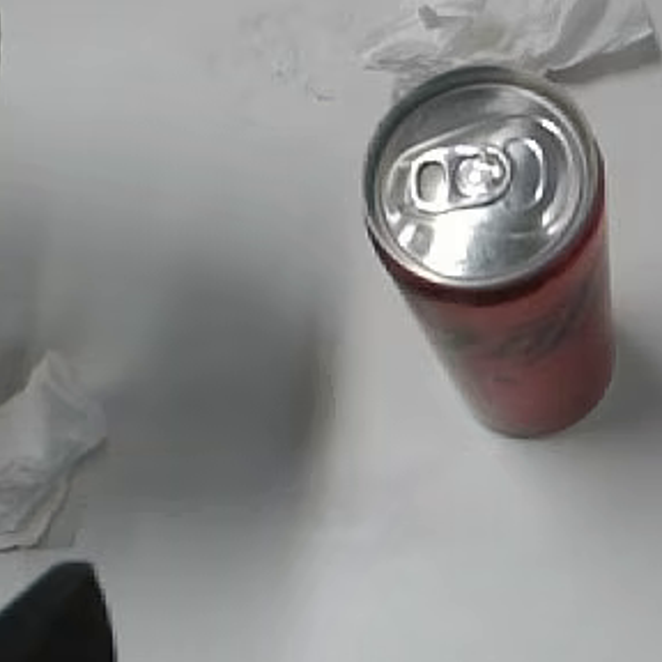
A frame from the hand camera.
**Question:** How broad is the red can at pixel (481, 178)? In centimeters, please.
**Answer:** About 5.0 centimeters across.

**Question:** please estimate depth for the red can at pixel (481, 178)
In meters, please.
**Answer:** 0.250 meters from the camera.

